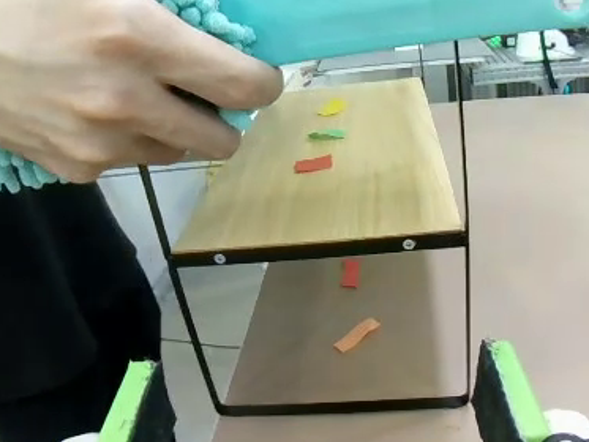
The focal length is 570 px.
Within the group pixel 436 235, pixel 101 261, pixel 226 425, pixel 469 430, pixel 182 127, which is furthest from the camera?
pixel 101 261

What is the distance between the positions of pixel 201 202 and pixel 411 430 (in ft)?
0.793

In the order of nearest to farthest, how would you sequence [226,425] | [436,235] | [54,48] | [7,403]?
[54,48] < [436,235] < [226,425] < [7,403]

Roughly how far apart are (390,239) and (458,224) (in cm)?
4.5

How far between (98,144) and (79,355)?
49.2cm

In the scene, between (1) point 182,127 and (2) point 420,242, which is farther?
(2) point 420,242

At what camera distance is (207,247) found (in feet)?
1.261

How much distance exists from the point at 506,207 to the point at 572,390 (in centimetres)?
32.3

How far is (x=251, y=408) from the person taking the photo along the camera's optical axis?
45.5cm

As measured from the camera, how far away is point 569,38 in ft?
6.868

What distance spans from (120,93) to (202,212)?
0.860ft

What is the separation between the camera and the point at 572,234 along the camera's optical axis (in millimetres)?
614

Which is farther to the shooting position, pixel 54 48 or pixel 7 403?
pixel 7 403

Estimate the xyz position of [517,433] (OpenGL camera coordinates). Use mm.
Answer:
(44, -42, -102)

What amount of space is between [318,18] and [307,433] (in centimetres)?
33.0

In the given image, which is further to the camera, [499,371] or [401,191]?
[401,191]

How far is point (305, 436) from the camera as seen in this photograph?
1.405 ft

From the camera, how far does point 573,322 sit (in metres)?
0.483

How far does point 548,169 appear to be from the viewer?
0.772 m

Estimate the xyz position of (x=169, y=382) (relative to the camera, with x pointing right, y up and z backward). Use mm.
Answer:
(-392, -515, -1741)

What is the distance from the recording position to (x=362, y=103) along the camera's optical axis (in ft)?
2.042

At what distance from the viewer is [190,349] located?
188.7 cm

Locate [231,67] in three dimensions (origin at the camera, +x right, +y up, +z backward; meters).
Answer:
(-0.021, 0.051, -0.186)
